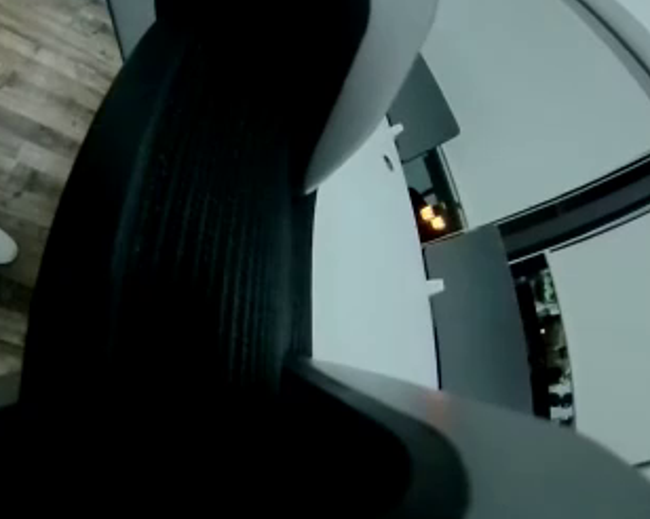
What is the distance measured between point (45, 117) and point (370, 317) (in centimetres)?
139.7

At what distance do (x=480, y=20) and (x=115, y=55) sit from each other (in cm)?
194.6

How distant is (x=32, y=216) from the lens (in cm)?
80.1

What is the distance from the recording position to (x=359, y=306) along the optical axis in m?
0.774

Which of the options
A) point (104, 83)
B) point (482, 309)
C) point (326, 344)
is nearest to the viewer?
point (326, 344)

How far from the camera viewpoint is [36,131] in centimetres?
83.2

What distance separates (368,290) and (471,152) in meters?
0.902

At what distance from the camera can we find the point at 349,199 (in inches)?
34.68

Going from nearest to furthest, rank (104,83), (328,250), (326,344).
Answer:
(326,344) → (328,250) → (104,83)

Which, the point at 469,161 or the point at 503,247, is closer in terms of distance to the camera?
the point at 503,247

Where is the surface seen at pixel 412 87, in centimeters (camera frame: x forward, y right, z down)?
(136.4, 43.3, -73.9)

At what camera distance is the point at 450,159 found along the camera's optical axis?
55.34 inches

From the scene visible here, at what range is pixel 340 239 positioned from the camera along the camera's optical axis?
78.9cm

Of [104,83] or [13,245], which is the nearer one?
[13,245]

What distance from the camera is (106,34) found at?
1.169m

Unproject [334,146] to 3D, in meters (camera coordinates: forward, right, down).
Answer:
(0.098, 0.004, -0.035)

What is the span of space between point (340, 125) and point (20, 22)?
6.020ft

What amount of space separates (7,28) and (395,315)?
6.402ft

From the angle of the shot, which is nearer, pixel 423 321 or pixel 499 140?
pixel 423 321

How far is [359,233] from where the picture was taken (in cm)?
87.4

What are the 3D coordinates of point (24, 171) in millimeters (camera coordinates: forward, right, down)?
(782, -1067, -286)

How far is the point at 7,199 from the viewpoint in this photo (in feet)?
2.379

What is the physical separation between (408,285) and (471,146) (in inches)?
29.13
